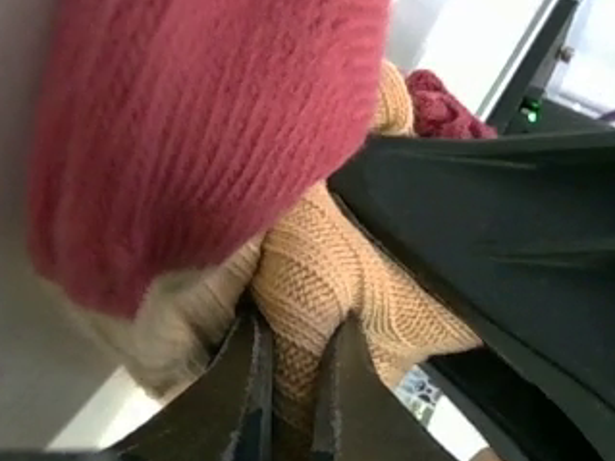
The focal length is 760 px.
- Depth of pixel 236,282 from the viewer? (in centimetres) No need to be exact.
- 13 centimetres
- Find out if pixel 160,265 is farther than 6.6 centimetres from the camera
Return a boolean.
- True
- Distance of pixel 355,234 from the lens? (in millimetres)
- 141 millimetres
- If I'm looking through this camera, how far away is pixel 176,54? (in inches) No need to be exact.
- 3 inches
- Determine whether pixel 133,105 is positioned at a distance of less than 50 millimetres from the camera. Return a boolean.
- False
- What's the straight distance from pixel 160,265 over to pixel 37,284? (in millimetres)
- 19 millimetres
